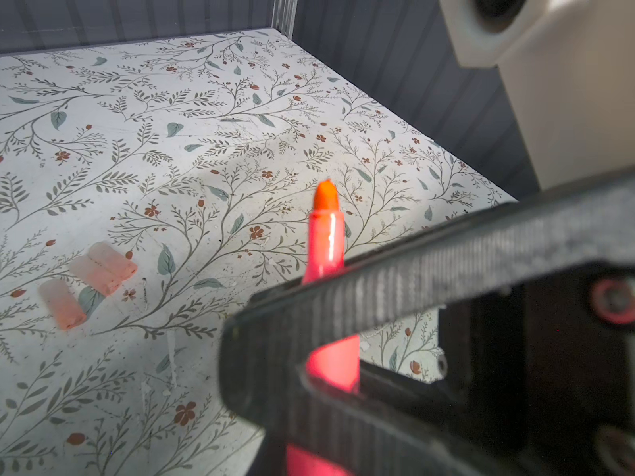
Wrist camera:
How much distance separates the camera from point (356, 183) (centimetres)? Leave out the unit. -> 38.9
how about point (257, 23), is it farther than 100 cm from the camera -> nope
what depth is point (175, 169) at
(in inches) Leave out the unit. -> 12.3
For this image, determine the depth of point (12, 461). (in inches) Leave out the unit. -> 6.3
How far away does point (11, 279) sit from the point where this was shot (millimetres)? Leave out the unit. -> 210
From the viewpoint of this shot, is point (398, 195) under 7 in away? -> nope
